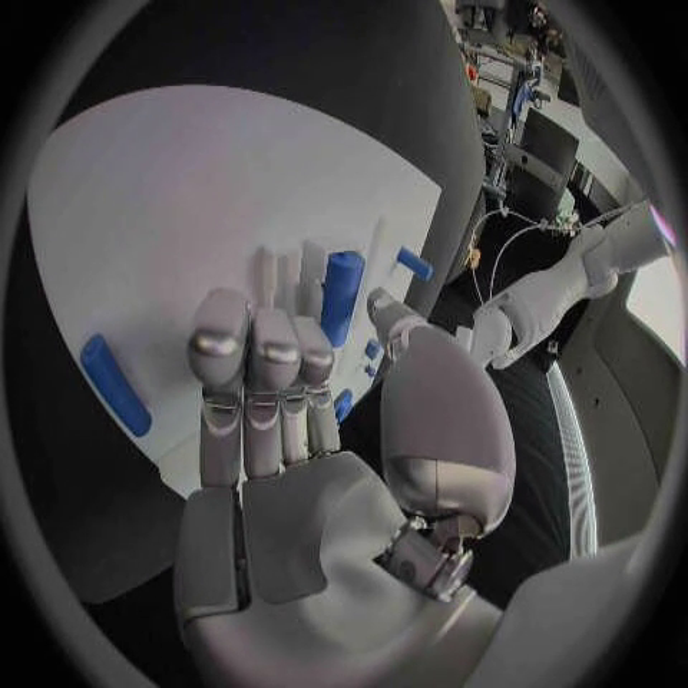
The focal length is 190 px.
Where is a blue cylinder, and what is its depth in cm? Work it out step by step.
Position in the image: (344, 268)
Opposite edges: (322, 295), (355, 301)
Span in the image = √((355 - 322)² + (301 - 295)²) = 34 px
Actual span ≈ 2.3 cm
Distance = focal length · actual span / span in the image = 190 · 2.3 / 34 = 12.9 cm
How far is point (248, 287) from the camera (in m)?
0.105
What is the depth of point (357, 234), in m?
0.152
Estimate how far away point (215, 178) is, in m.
0.064
